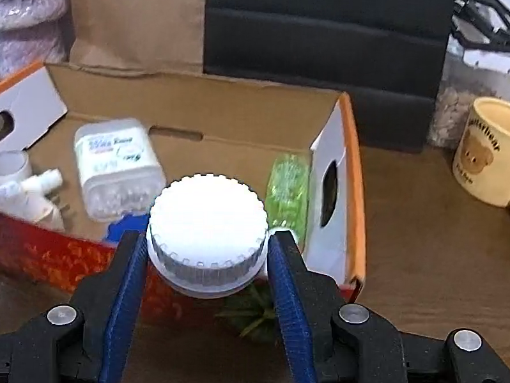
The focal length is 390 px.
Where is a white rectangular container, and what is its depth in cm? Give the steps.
Location: (118, 167)
Opposite edges: (78, 177), (160, 163)
Size in pixels = √((160 - 78)² + (177 - 163)²) = 83 px
True size ≈ 6.1 cm
Depth = focal length · true size / size in pixels = 390 · 6.1 / 83 = 28.7 cm
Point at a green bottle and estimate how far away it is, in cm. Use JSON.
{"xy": [289, 190], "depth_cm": 27.8}
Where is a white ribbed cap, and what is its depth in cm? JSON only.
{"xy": [209, 238], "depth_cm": 11.4}
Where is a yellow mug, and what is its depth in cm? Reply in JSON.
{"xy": [505, 155], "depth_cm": 27.9}
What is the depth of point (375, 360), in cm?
6.0
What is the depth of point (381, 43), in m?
0.35
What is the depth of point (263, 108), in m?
0.37
